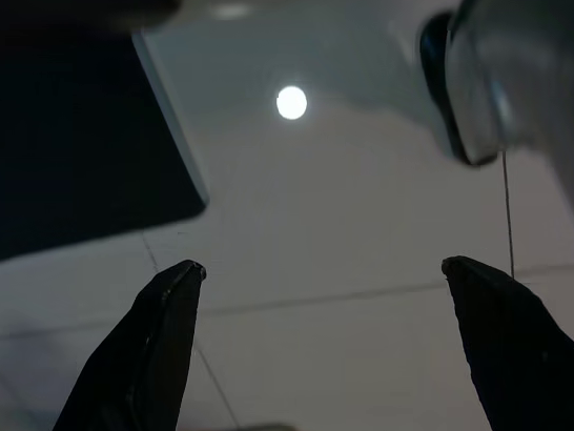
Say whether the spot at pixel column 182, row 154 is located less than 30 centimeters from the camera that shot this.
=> no
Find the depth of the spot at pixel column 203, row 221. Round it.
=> 69 centimeters
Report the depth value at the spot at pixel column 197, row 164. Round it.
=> 65 centimeters
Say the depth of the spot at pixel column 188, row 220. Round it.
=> 70 centimeters
